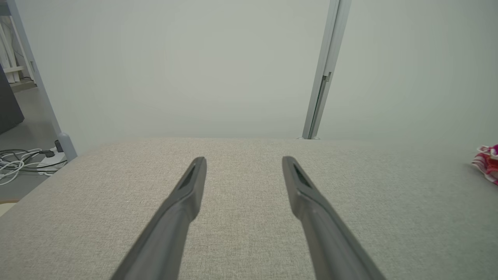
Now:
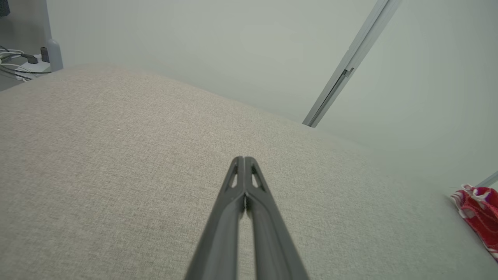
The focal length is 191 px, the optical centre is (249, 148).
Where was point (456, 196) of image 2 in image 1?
[478, 162]
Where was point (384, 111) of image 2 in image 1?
[377, 99]
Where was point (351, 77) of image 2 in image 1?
[332, 80]
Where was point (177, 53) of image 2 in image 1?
[169, 111]
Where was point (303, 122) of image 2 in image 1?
[302, 136]
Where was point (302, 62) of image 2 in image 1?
[281, 82]
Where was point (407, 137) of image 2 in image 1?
[410, 116]
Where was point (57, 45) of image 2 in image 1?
[67, 136]
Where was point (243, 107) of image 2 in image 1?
[237, 143]
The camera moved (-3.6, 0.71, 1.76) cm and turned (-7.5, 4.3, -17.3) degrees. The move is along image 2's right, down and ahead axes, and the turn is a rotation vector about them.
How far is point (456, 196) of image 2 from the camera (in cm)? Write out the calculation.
Same point in image 1: (478, 162)
Lens distortion: too large to triangulate
Depth ≈ 43.7 cm
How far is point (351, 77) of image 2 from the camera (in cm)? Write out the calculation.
Same point in image 1: (332, 80)
Lens distortion: small
With the camera's turn undone = (332, 80) rotated by (7.5, -4.3, 17.3) degrees = (339, 80)
Disparity in x = 339 - 351 = -12 px
Pixels from centre = 339 - 249 = 90 px
Depth = (focal length · move right - pixels from centre · move ahead) / disparity = (191 · (-3.6) - 90 · 1.76) / (-12) = (-687.6 - 158.4) / (-12) = -846 / (-12) = 70.5 cm
